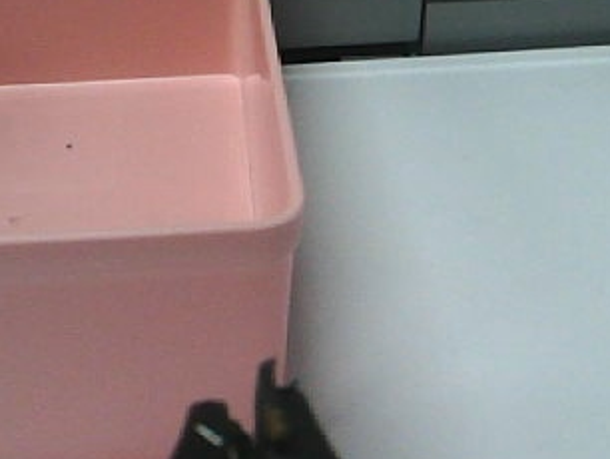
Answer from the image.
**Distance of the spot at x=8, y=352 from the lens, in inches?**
approximately 11.0 in

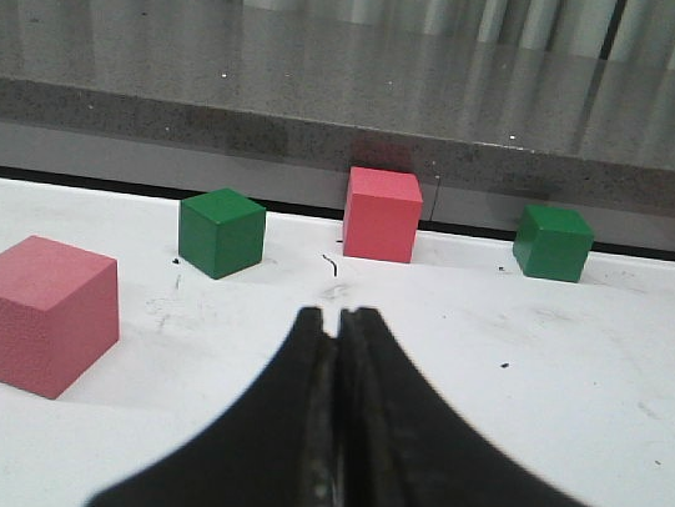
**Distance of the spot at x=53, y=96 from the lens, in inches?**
approximately 21.2 in

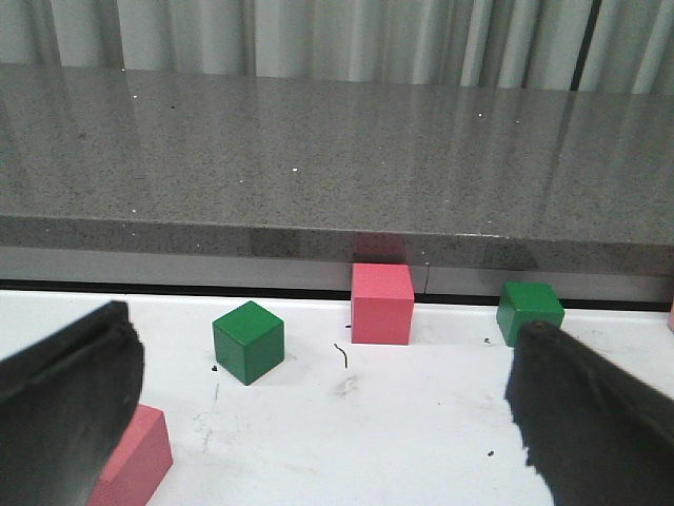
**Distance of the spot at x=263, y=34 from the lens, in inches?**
approximately 41.7 in

